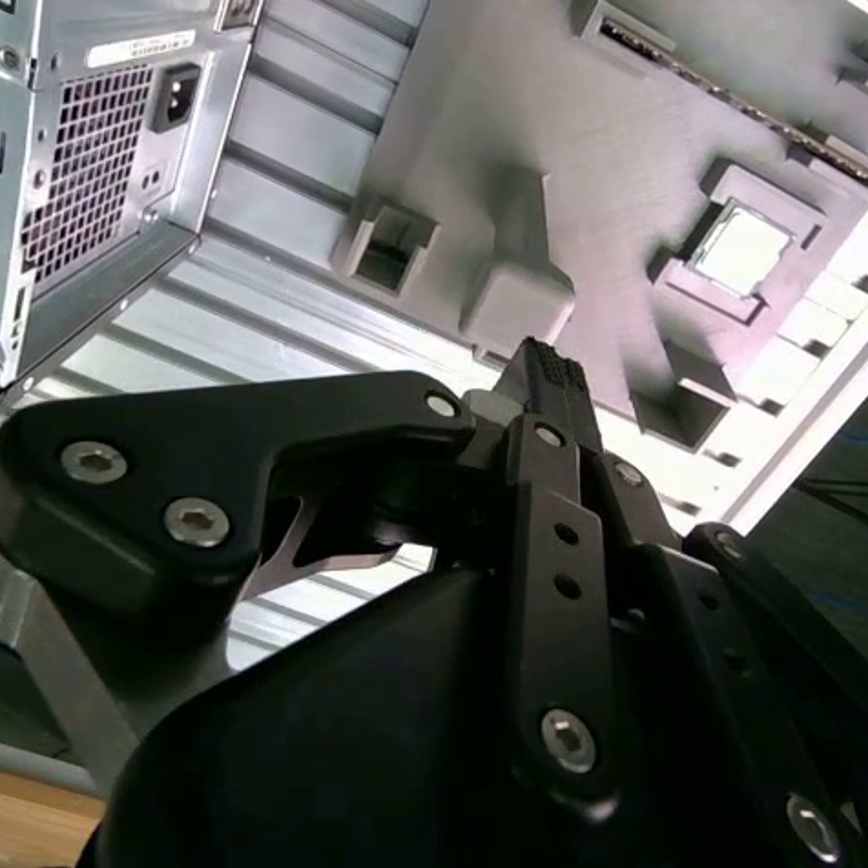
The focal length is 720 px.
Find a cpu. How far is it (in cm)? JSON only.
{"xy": [744, 248], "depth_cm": 33.5}
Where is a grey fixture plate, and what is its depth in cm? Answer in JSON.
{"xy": [637, 128], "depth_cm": 32.0}
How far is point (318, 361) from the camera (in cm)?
39.6
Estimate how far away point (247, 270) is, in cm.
36.8
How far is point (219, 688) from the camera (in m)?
0.064
